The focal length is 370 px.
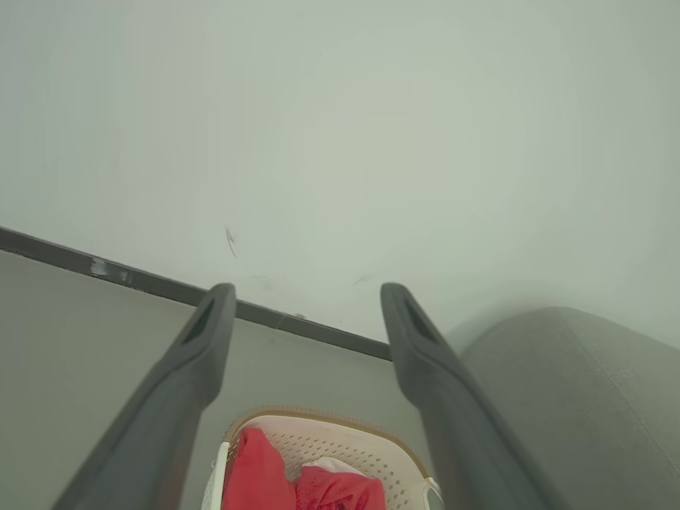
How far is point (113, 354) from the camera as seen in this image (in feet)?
1.64

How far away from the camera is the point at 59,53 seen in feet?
1.35

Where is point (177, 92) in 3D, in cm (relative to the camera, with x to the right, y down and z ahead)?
(-21.3, -21.2, 45.9)

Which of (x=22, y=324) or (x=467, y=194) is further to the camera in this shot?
(x=467, y=194)

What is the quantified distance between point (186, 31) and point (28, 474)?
1.730 feet

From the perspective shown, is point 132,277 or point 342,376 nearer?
point 132,277

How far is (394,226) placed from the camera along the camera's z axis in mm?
638

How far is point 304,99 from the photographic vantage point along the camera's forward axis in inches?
19.03

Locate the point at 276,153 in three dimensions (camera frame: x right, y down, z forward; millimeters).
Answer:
(-93, -147, 529)

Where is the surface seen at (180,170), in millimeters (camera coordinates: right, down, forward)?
(-238, -126, 531)

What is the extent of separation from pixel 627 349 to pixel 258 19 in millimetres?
751

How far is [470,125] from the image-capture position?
1.734 feet

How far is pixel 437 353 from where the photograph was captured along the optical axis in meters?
0.09

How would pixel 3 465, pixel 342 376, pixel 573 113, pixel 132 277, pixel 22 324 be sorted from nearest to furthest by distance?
pixel 3 465, pixel 22 324, pixel 573 113, pixel 132 277, pixel 342 376

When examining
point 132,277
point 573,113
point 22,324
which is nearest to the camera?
point 22,324

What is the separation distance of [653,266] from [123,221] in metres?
0.99

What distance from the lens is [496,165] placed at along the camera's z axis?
1.889ft

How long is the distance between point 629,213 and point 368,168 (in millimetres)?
475

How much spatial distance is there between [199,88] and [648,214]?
2.513 ft

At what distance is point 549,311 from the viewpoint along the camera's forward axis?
0.70 metres

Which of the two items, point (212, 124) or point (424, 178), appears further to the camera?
point (424, 178)

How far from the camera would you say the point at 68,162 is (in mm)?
503

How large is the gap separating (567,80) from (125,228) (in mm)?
694
